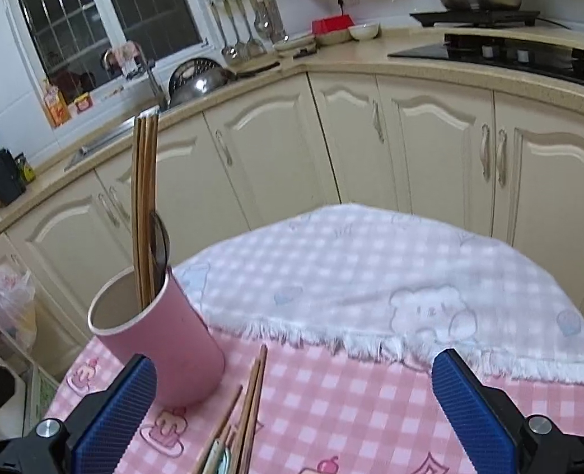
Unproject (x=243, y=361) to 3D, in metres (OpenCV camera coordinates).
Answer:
(-0.045, 0.114, 0.302)

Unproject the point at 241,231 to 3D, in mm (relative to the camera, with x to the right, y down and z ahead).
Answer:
(-207, -22, 1401)

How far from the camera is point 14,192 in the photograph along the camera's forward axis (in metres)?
1.09

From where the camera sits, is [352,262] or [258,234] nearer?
[352,262]

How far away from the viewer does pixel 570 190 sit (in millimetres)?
523

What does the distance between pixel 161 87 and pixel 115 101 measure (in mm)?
242

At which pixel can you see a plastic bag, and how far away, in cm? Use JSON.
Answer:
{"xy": [6, 299], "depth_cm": 89.3}

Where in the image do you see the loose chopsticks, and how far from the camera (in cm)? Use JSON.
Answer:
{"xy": [236, 467], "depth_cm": 21.1}

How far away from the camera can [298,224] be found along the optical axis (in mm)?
454

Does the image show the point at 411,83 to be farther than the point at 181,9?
No

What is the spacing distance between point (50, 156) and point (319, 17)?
161.0cm

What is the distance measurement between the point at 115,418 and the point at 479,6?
1051 millimetres

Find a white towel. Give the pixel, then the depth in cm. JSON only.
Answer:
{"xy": [403, 292], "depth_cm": 30.7}

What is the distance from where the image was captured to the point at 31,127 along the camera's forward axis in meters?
1.26

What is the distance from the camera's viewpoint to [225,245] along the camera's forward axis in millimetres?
466

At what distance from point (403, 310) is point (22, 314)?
50.91 inches

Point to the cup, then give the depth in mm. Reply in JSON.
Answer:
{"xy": [167, 340], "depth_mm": 239}

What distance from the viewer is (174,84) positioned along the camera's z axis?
4.352 feet

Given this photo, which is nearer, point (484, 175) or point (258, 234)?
point (258, 234)

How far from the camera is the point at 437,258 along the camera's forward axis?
0.33m

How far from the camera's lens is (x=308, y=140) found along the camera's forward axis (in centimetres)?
136.4
